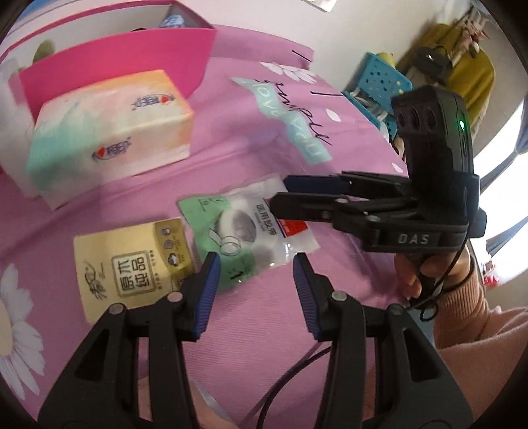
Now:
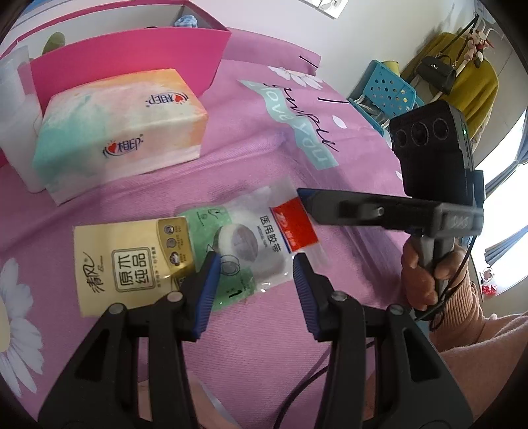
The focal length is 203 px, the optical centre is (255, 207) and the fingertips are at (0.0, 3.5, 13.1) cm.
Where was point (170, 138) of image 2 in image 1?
[158, 139]
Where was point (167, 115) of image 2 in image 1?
[153, 116]
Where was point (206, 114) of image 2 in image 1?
[192, 114]
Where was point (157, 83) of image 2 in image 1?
[144, 86]
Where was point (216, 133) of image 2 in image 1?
[206, 131]
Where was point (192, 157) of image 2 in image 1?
[182, 157]
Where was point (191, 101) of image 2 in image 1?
[178, 102]
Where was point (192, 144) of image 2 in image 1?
[181, 144]
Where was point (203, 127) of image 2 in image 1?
[190, 126]
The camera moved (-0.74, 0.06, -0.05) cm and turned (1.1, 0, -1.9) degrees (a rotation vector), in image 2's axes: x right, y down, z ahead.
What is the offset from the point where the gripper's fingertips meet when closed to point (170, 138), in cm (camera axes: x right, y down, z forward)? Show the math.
Match in image 1: (158, 139)
Lens distortion: too large to triangulate
Estimated depth ≈ 12.4 cm
Right of the camera ≈ -5.8 cm
Down from the camera ≈ -4.7 cm
From the fingertips = (right, down, depth) - fingertips = (-5.8, -4.7, 12.4) - (0.0, 3.5, 13.1) = (-5.8, -8.2, -0.7) cm
Between the fingers? no
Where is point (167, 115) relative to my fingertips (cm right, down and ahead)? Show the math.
Match in image 1: (153, 116)
Lens distortion: too large to triangulate
Estimated depth ≈ 11.2 cm
Right of the camera ≈ -5.7 cm
Down from the camera ≈ -5.9 cm
From the fingertips = (right, down, depth) - fingertips = (-5.7, -5.9, 11.2) - (0.0, 3.5, 13.1) = (-5.7, -9.4, -1.9) cm
Between the fingers? no
